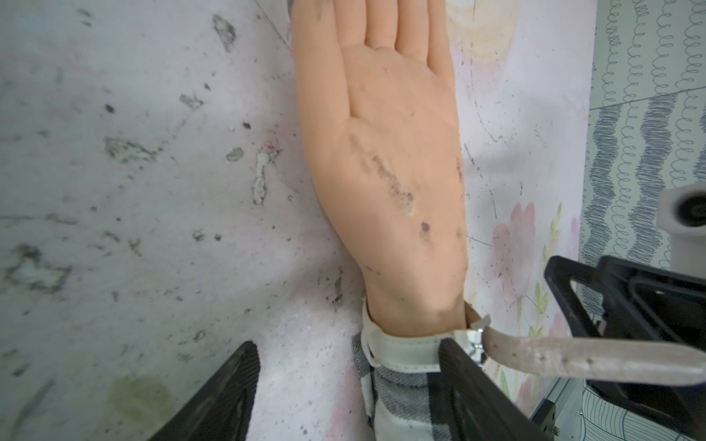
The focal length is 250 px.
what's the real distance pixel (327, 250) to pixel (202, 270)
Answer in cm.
5.1 cm
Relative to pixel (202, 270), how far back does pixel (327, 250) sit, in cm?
3.0 cm
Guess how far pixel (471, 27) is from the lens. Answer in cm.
17.6 cm
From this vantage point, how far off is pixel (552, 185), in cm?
30.3 cm
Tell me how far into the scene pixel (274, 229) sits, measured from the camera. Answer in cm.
10.2 cm
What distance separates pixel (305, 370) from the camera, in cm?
11.6 cm
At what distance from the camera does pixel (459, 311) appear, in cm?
11.0 cm
